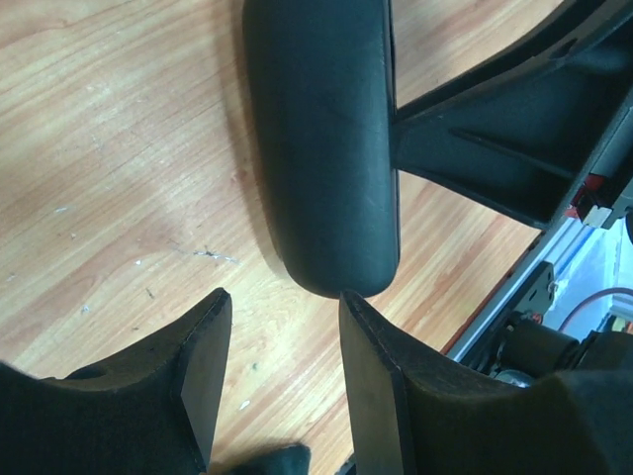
Checking: how far is point (621, 98) from my camera right now in metres? Answer in a sentence.
Point (621, 98) is at a depth of 0.152m.
What's the depth of point (524, 256) in this frame in metres? Answer in a sentence.
The camera sees point (524, 256) at a depth of 0.468m.
Work out how far point (282, 50) is from the camera's viewpoint. (in metres) Answer in a sentence.
From the viewpoint of this photo, point (282, 50) is 0.172m away.
